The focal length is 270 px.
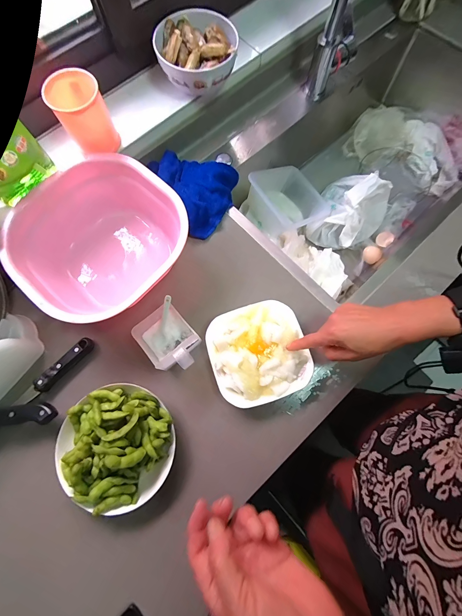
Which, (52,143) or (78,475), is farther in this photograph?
(52,143)

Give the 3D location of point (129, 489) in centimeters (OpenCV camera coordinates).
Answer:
(-14.6, 26.1, 38.2)

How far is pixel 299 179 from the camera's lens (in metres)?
0.696

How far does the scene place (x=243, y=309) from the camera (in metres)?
0.456

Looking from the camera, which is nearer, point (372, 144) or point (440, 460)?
point (440, 460)

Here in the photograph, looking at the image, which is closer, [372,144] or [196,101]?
[196,101]

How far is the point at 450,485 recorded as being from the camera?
21.8cm

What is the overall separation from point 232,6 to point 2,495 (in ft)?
3.413

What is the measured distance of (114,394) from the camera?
41.4 centimetres

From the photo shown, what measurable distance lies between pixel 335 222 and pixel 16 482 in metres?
0.816

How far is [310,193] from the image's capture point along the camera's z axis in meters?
0.698

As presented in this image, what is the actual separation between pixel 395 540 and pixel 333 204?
0.656 meters

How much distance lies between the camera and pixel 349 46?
0.564 meters

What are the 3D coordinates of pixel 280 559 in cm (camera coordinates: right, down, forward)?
(4.4, 22.2, 23.4)

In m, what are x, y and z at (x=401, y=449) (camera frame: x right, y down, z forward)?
(0.190, 0.158, 0.295)

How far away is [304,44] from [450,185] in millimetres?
534

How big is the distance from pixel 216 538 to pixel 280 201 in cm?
68.2

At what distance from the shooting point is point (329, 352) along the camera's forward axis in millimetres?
385

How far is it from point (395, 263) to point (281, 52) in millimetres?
513

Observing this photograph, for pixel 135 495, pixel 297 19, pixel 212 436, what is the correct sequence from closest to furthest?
1. pixel 135 495
2. pixel 212 436
3. pixel 297 19

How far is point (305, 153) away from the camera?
98.6 cm

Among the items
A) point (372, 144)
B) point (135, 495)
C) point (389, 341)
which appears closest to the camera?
point (389, 341)

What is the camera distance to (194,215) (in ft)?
1.666
